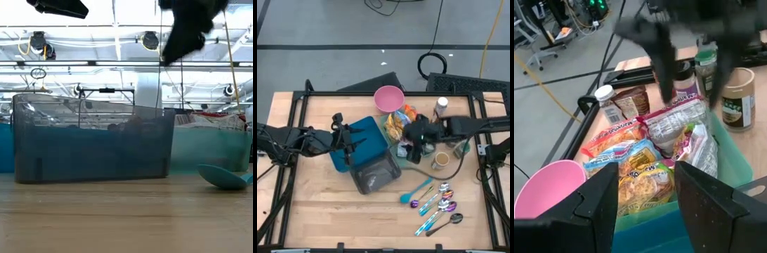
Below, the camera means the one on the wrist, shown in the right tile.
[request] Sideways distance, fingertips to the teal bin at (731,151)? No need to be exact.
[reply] right by 16 cm
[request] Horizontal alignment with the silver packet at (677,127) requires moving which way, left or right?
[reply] right
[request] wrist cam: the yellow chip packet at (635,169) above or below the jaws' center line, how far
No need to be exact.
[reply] down by 12 cm
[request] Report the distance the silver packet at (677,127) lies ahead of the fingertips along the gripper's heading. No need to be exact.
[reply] 27 cm
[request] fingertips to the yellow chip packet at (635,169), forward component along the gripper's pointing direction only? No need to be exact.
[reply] 21 cm
